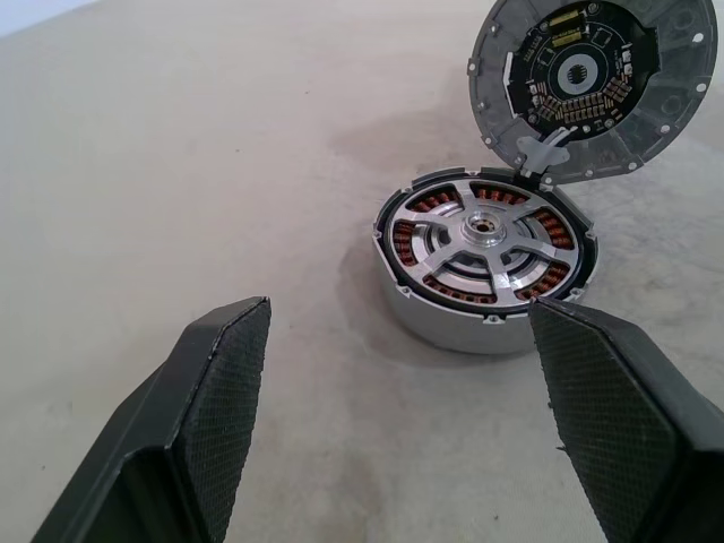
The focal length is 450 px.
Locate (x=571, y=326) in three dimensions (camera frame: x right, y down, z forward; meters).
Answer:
(0.040, 0.010, 0.085)

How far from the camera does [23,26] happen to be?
1.237 ft

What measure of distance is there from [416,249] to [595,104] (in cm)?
8.5

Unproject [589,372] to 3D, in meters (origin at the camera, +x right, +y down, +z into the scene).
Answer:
(0.039, 0.017, 0.077)

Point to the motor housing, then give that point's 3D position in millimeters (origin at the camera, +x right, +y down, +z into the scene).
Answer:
[485,258], at (45, -6, 165)

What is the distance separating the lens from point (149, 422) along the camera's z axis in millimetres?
61

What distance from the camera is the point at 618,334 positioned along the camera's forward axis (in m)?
0.075

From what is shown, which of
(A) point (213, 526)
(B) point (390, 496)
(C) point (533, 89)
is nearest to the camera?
(A) point (213, 526)

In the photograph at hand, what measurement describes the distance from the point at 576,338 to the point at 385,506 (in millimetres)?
87

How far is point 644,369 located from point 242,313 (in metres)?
0.070

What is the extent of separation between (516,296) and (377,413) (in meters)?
0.062

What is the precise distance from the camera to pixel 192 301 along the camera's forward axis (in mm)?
188

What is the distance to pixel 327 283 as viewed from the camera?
7.43 inches

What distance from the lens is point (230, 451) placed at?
7.6cm

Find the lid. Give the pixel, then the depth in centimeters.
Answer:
[594,85], 16.1 centimeters

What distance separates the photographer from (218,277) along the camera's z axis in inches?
7.70

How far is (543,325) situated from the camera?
0.099 m

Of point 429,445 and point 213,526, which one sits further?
point 429,445

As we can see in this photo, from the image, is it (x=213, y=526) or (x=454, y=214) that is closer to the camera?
(x=213, y=526)
